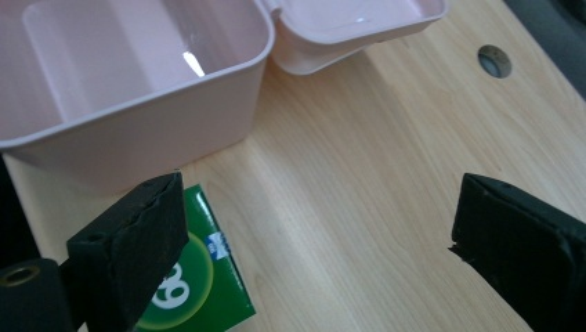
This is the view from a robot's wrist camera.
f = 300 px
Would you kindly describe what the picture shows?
Two black gripper jaws are positioned above a light wood-grain surface on which pale pink plastic containers and a green box rest.
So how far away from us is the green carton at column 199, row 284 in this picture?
about 17.1 centimeters
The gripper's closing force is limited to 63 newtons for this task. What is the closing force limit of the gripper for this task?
The closing force limit is 63 newtons.
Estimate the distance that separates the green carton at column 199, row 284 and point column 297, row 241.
about 11.3 centimeters
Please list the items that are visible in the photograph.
Pink containers, green box, wooden surface, black gripper jaws
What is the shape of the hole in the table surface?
Round
